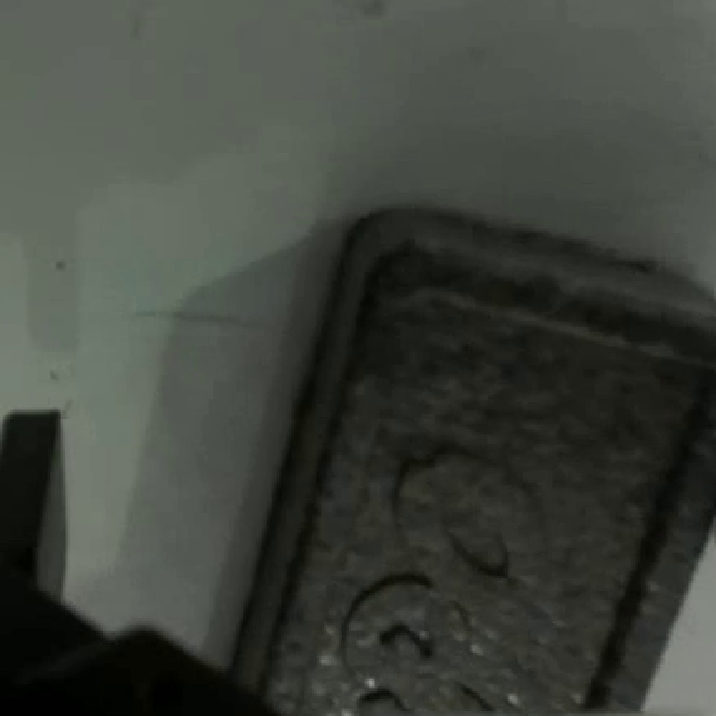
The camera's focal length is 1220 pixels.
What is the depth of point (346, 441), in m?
0.170
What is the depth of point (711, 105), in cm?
17.0
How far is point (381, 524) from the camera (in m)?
0.172
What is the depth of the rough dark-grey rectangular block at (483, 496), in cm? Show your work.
Real size ~ 5.7 cm
Opposite edges: (291, 440), (697, 558)
Apparent size = sqrt((697 - 291)**2 + (558 - 440)**2) = 423 px
Depth = focal length * real size / apparent size = 1220 * 5.7 / 423 = 16.4 cm
